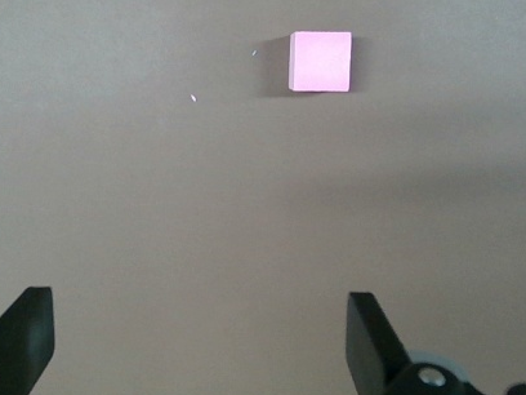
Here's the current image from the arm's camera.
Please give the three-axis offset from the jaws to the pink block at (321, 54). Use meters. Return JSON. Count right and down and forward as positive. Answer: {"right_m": 0.105, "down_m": -0.107, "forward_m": 0.378}
